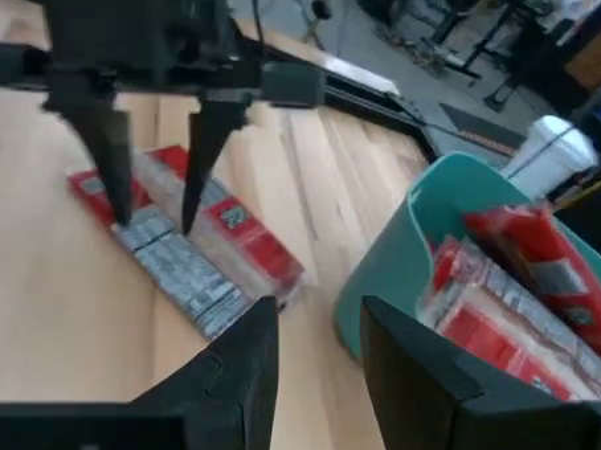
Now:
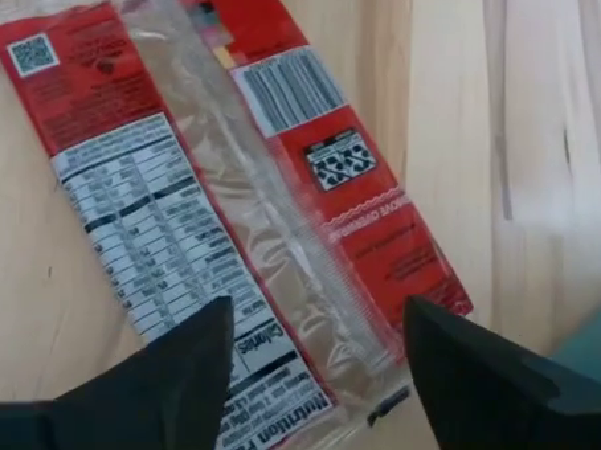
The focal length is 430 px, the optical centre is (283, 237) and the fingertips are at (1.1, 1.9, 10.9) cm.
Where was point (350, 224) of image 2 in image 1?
[245, 240]
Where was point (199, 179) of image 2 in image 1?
[176, 227]
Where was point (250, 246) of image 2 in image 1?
[204, 251]
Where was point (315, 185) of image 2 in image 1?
[226, 226]
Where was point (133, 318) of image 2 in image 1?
[162, 282]
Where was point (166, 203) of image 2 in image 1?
[165, 238]
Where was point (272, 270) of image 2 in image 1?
[216, 259]
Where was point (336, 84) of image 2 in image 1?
[226, 187]
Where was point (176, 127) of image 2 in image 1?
[161, 208]
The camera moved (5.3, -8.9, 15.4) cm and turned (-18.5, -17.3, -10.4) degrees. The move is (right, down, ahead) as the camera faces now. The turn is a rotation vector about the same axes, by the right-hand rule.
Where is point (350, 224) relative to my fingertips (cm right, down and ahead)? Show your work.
In image 1: (245, 240)
Lens distortion: small
Corrected for the turn = (245, 240) rotated by (18.5, 17.3, 10.4) degrees = (392, 100)
Parallax in y = 100 - 224 = -124 px
Pixels from centre = 100 - 237 = -137 px
Depth = (focal length × move down - pixels from centre × move ahead) / parallax = (430 × (-8.9) - (-137) × 15.4) / (-124) = (-3827 - (-2109.8)) / (-124) = -1717.2 / (-124) = 13.8 cm
Right of the camera = (x - centre x) × depth / focal length = (350 - 283) × 13.8 / 430 = 2.2 cm
Down from the camera = (y - centre y) × depth / focal length = (224 - 237) × 13.8 / 430 = -0.4 cm
Offset = (right, down, depth) - fingertips = (2.2, -0.4, 13.8) - (1.1, 1.9, 10.9) = (1.1, -2.3, 2.9) cm
Would closing now pinch that exact spot? no
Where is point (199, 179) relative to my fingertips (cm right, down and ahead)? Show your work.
In image 1: (176, 227)
Lens distortion: small
Corrected for the turn = (176, 227) rotated by (18.5, 17.3, 10.4) degrees = (323, 76)
Parallax in x = 323 - 199 = 124 px
Pixels from centre = 323 - 283 = 40 px
Depth = (focal length × move right - pixels from centre × move ahead) / parallax = (430 × 5.3 - 40 × 15.4) / 124 = (2279 - 616) / 124 = 1663 / 124 = 13.4 cm
Right of the camera = (x - centre x) × depth / focal length = (199 - 283) × 13.4 / 430 = -2.6 cm
Down from the camera = (y - centre y) × depth / focal length = (179 - 237) × 13.4 / 430 = -1.8 cm
Offset = (right, down, depth) - fingertips = (-2.6, -1.8, 13.4) - (1.1, 1.9, 10.9) = (-3.7, -3.7, 2.5) cm
Would closing now pinch that exact spot? no
